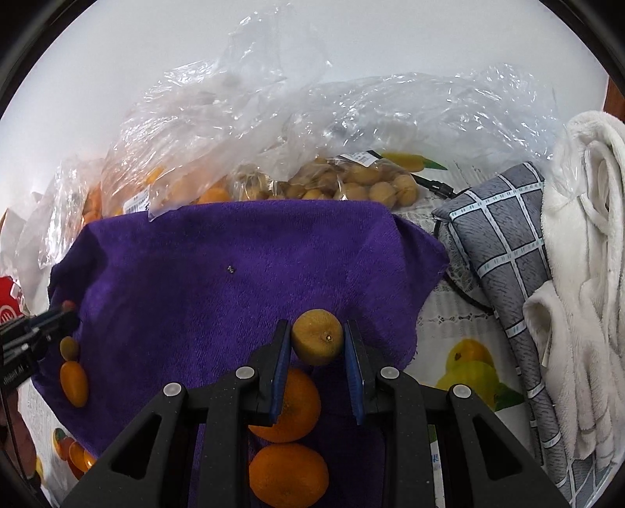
* **lens-to-purple towel @ (234, 274) distance:** 16.9 cm.
* **depth of the dull yellow-green citrus @ (317, 336):** 10.7 cm.
* **sensor-to-surface at (349, 61) distance:** 12.0 cm.
* **the surface at (323, 281) z-depth:** 15.8 cm.
* **distance from camera to the surface at (236, 354):** 13.7 cm.
* **camera-to-surface at (127, 227) distance:** 18.1 cm.
* **more remote of the surface at (285, 190) and the surface at (275, 428):** The surface at (285, 190).
